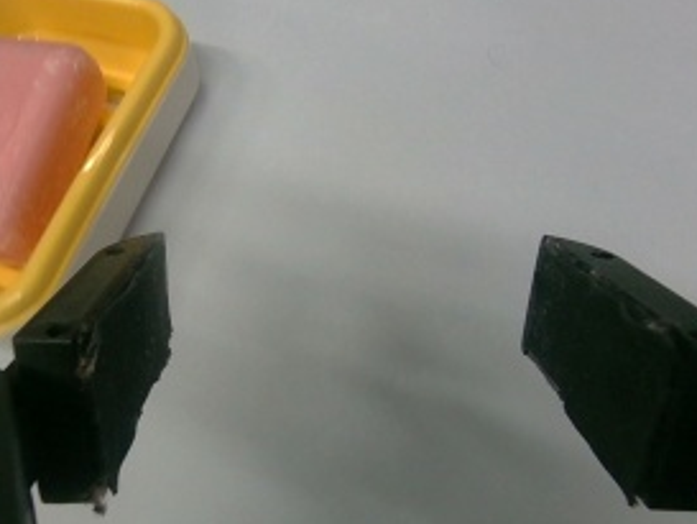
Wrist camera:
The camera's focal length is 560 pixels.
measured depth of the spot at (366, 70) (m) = 0.224
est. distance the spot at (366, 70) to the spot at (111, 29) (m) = 0.101
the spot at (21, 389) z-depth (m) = 0.064
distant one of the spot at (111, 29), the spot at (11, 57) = spot at (111, 29)
